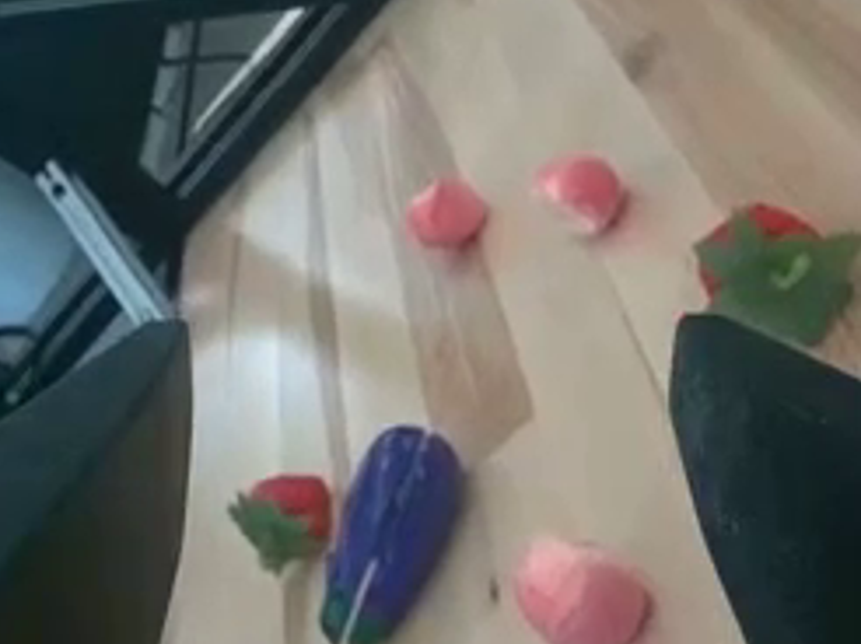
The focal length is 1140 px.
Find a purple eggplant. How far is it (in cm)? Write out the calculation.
Location: (404, 502)
Edge pixels: (344, 525), (440, 557)
Apparent span = √((440 − 344)² + (557 − 525)²) = 101 px
Actual span ≈ 3.3 cm
Distance from the camera = focal length × actual span / apparent span = 1140 × 3.3 / 101 = 37.2 cm
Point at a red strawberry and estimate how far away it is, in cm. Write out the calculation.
Location: (278, 512)
Edge pixels: (253, 543), (328, 491)
Apparent span = √((328 − 253)² + (543 − 491)²) = 91 px
Actual span ≈ 3.4 cm
Distance from the camera = focal length × actual span / apparent span = 1140 × 3.4 / 91 = 42.6 cm
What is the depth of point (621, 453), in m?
0.34
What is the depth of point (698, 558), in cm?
29.1
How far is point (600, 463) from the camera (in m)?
0.34
